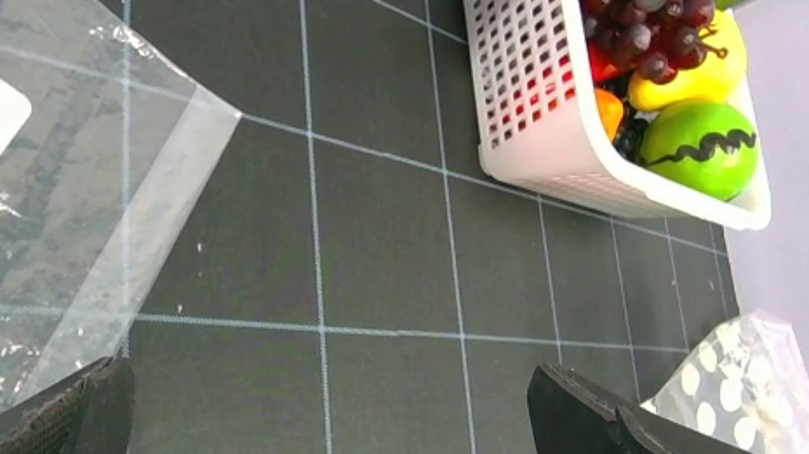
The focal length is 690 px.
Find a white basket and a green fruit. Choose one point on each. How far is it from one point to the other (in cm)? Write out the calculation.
White basket: pixel (543, 140), depth ≈ 40.6 cm
Green fruit: pixel (702, 143), depth ≈ 47.5 cm
Gap across the image ≈ 13.3 cm
Depth gap = 47.5 - 40.6 = 6.9 cm
Distance = sqrt(gap across the image^2 + depth gap^2) = sqrt(13.3^2 + 6.9^2) = 15.0 cm
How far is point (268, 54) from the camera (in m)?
0.365
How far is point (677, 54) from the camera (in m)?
0.449
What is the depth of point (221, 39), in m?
0.347
